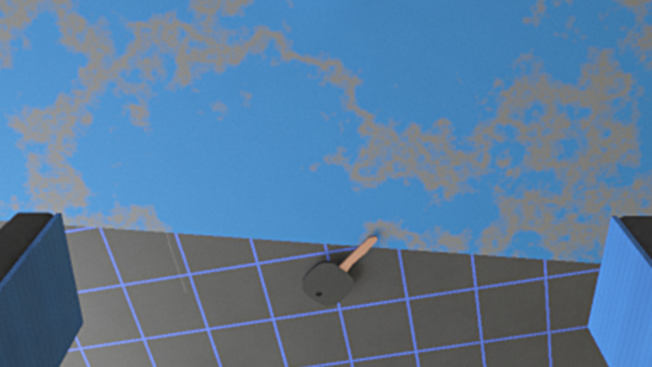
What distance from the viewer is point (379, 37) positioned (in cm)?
31.9

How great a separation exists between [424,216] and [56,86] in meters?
0.208

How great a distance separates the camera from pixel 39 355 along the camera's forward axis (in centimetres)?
9.2

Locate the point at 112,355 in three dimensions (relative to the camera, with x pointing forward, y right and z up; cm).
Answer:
(41.4, -13.5, -10.9)

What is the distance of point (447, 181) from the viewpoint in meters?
0.355

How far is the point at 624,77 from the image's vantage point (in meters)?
0.328

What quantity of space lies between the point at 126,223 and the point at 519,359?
25.6cm

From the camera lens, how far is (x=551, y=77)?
32.8 cm

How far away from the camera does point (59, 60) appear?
0.326 metres

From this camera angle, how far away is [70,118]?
34.0 centimetres

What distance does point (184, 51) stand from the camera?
32.3cm

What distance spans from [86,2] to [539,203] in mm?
260

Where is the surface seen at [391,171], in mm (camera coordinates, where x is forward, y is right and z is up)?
(353, 36, 7)

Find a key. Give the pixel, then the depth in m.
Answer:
[334,276], 0.380 m
